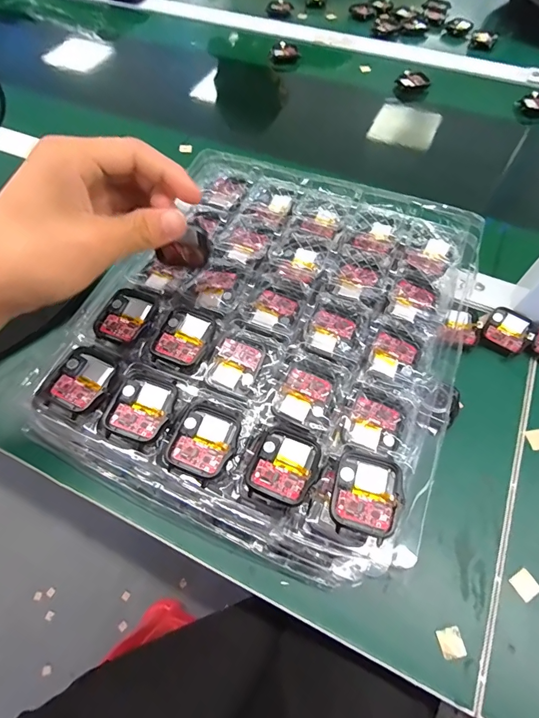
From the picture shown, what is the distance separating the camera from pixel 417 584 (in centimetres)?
26.1

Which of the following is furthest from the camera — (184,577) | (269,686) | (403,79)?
(184,577)

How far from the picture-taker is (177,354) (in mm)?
265

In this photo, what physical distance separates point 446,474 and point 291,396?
13.9cm

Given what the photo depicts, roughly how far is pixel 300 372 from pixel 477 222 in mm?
201

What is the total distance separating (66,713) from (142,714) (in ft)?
0.245

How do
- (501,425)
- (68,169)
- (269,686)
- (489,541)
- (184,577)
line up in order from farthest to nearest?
(184,577), (269,686), (501,425), (489,541), (68,169)

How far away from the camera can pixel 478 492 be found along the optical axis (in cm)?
28.7

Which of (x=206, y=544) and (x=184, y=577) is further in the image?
(x=184, y=577)

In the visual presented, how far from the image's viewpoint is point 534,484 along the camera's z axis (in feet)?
0.952

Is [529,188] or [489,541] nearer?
[489,541]

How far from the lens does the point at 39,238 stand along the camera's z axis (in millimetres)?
197

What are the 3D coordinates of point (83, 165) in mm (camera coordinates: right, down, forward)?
(-100, -105, 205)

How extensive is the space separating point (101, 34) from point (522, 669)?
1.168 m

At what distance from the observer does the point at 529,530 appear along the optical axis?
277mm

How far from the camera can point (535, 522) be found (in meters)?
0.278

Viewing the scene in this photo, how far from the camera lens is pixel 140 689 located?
1.239ft

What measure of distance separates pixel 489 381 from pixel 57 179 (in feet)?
1.138

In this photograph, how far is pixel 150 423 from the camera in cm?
24.2

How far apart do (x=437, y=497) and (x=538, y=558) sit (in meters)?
0.075

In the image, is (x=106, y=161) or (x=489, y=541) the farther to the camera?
(x=489, y=541)

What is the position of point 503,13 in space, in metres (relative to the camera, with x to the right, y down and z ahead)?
(0.445, -0.658, 0.719)

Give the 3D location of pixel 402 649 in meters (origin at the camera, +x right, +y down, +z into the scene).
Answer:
(0.085, 0.185, 0.245)
